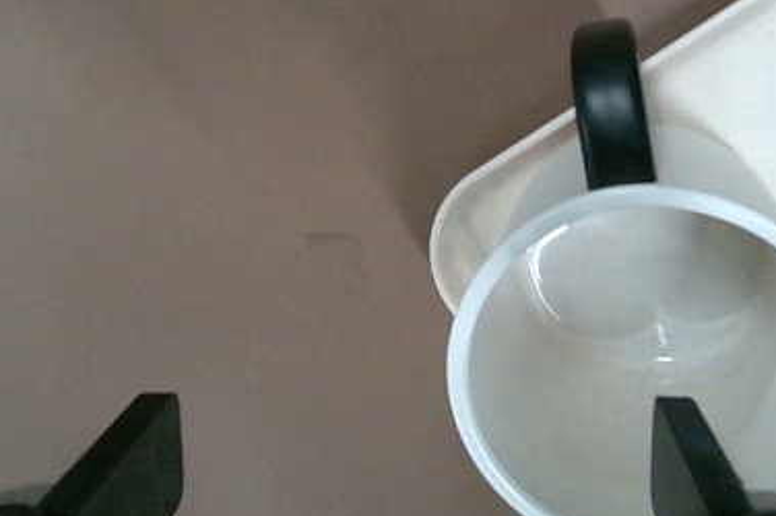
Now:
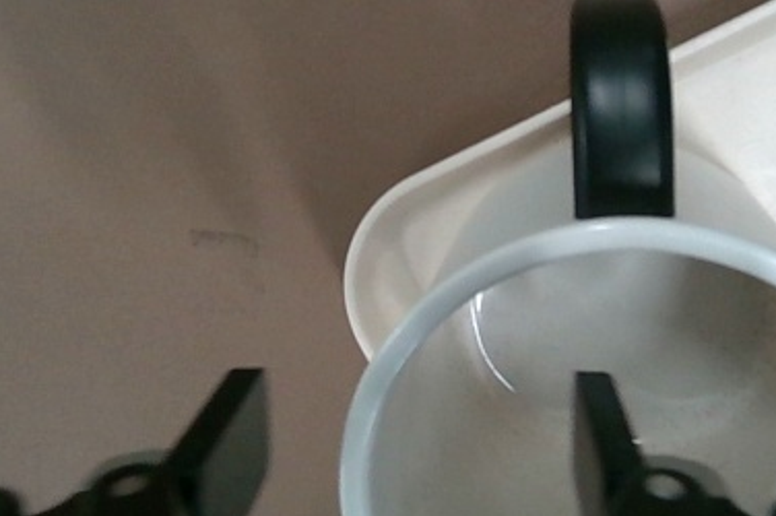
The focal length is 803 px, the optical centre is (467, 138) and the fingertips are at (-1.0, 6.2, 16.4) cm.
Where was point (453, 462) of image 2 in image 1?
[529, 383]
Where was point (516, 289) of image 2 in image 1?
[561, 248]
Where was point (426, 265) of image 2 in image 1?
[491, 237]
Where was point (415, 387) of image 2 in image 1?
[494, 331]
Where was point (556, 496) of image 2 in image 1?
[611, 403]
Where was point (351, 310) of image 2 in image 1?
[438, 281]
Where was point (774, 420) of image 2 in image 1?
[775, 328]
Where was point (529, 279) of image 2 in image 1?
[569, 239]
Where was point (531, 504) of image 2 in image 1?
[592, 410]
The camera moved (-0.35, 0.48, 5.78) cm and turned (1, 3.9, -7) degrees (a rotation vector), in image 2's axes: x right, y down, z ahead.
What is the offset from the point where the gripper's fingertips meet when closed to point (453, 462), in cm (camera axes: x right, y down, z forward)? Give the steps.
Same point in image 1: (529, 383)
Lens distortion: small
With the camera's turn undone = (529, 383) rotated by (-1, -3.9, 7) degrees = (443, 400)
Parallax in y = 400 - 462 = -62 px
Pixels from centre = 400 - 138 = 262 px
Depth = (focal length × move down - pixels from centre × move ahead) / parallax = (803 × 0.48 - 262 × 5.78) / (-62) = (385.44 - 1514.36) / (-62) = -1128.92 / (-62) = 18.2 cm
Right of the camera = (x - centre x) × depth / focal length = (453 - 467) × 18.2 / 803 = -0.3 cm
Down from the camera = (y - centre y) × depth / focal length = (462 - 138) × 18.2 / 803 = 7.3 cm
Offset = (right, down, depth) - fingertips = (-0.3, 7.3, 18.2) - (-1.0, 6.2, 16.4) = (0.7, 1.1, 1.8) cm
If I closed now, would that point be between the fingertips? no
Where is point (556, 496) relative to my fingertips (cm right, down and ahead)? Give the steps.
Same point in image 1: (611, 403)
Lens distortion: small
With the camera's turn undone = (611, 403) rotated by (-1, -3.9, 7) degrees = (522, 429)
Parallax in y = 429 - 496 = -67 px
Pixels from centre = 429 - 138 = 291 px
Depth = (focal length × move down - pixels from centre × move ahead) / parallax = (803 × 0.48 - 291 × 5.78) / (-67) = (385.44 - 1681.98) / (-67) = -1296.54 / (-67) = 19.4 cm
Right of the camera = (x - centre x) × depth / focal length = (556 - 467) × 19.4 / 803 = 2.2 cm
Down from the camera = (y - centre y) × depth / focal length = (496 - 138) × 19.4 / 803 = 8.6 cm
Offset = (right, down, depth) - fingertips = (2.2, 8.6, 19.4) - (-1.0, 6.2, 16.4) = (3.2, 2.4, 3.0) cm
If I closed now, would that point be between the fingertips? no
